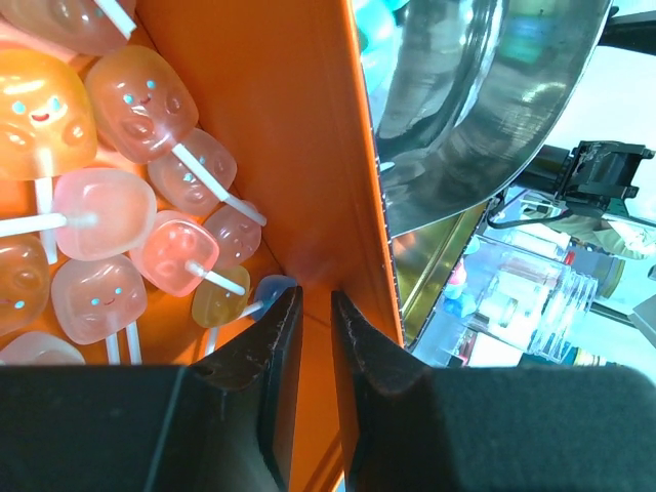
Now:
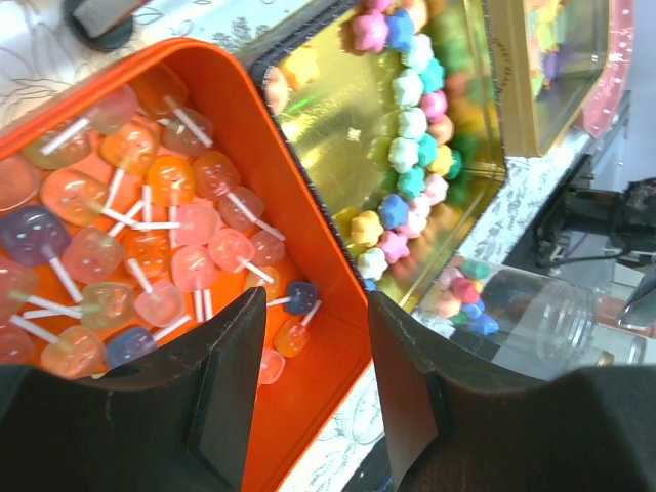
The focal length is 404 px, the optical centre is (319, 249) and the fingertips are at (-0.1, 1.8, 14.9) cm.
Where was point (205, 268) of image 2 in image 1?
[128, 294]
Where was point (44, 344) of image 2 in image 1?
out of view
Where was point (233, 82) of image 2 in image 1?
out of view
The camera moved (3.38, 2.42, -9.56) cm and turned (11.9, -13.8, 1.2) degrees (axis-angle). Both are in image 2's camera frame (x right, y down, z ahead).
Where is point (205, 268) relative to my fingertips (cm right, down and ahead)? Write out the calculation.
Match in image 1: (128, 294)
Lens distortion: small
Corrected for the turn = (128, 294) rotated by (-11.9, 13.8, -1.2) degrees = (233, 378)
Disparity in y = 378 - 268 = 110 px
Pixels from centre = 378 - 249 = 129 px
Depth = (focal length × move down - pixels from centre × move ahead) / disparity = (404 × 2.42 - 129 × (-9.56)) / 110 = (977.68 - (-1233.24)) / 110 = 2210.92 / 110 = 20.1 cm
Right of the camera = (x - centre x) × depth / focal length = (205 - 319) × 20.1 / 404 = -5.7 cm
Down from the camera = (y - centre y) × depth / focal length = (268 - 249) × 20.1 / 404 = 0.9 cm
From the fingertips = (right, down, depth) - fingertips = (-5.7, 0.9, 20.1) - (-0.1, 1.8, 14.9) = (-5.6, -0.9, 5.2) cm
Would the fingertips close on that exact spot? no
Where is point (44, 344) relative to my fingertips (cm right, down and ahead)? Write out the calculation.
Match in image 1: out of view, so can't triangulate
Estimated depth ≈ 16.2 cm
Right of the camera ≈ -11.2 cm
Down from the camera ≈ 3.9 cm
From the fingertips = (right, down, depth) - fingertips = (-11.2, 3.9, 16.2) - (-0.1, 1.8, 14.9) = (-11.1, 2.1, 1.3) cm
Would the fingertips close on that exact spot? no
